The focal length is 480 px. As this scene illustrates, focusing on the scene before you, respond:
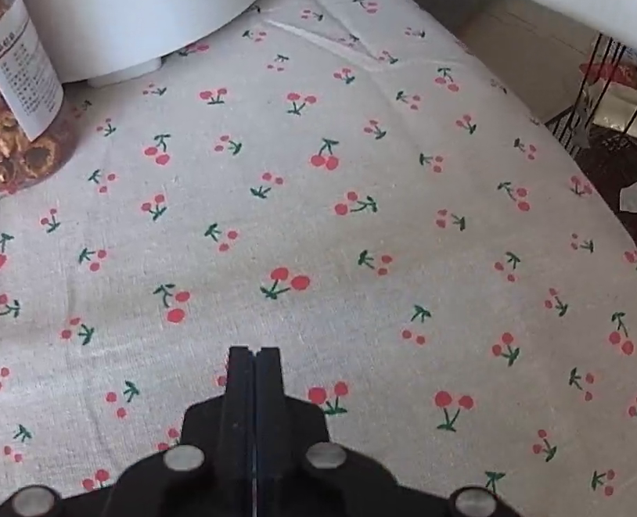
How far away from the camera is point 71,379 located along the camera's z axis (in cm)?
15.1

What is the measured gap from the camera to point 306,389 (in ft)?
0.515

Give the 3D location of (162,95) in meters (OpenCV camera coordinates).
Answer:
(-0.077, -0.082, 0.222)

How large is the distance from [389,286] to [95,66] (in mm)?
170

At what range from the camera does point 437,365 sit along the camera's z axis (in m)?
0.162

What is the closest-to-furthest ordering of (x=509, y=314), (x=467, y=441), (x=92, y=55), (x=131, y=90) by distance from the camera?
1. (x=467, y=441)
2. (x=509, y=314)
3. (x=92, y=55)
4. (x=131, y=90)

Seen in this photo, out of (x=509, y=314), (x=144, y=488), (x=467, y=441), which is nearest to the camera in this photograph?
(x=144, y=488)

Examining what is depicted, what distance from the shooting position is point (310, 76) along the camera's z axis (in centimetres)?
23.2

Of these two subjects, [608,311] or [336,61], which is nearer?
[608,311]

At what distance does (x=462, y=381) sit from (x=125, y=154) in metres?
0.170

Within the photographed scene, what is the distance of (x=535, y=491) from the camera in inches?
5.52

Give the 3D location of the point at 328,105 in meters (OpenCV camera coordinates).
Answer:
(0.006, -0.072, 0.222)

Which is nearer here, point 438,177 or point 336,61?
point 438,177

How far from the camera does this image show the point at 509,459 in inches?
5.75

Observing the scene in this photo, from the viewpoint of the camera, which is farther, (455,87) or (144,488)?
(455,87)

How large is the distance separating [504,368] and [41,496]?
15.0 centimetres

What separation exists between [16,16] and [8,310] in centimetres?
11.6

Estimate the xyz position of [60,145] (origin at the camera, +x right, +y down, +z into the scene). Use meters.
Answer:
(-0.117, -0.052, 0.193)

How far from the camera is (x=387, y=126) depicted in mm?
217

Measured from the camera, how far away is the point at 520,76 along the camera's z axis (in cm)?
71.4

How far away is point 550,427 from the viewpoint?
151 mm

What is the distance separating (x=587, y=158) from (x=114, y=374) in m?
0.375

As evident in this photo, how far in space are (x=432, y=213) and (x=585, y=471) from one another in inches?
4.68
